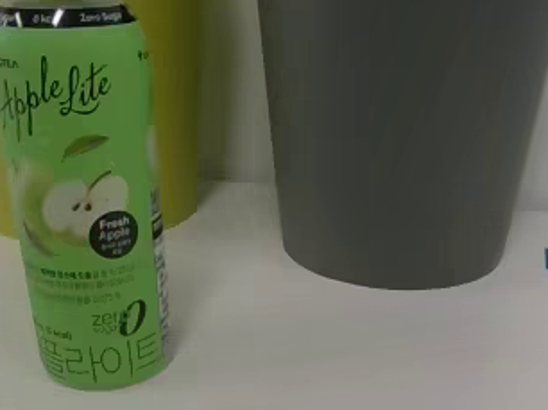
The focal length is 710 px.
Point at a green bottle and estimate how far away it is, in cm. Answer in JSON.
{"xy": [70, 79], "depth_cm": 26.5}
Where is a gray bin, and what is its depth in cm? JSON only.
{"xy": [407, 56], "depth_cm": 36.7}
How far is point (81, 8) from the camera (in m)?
0.267
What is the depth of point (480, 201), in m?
0.425
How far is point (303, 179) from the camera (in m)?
0.432
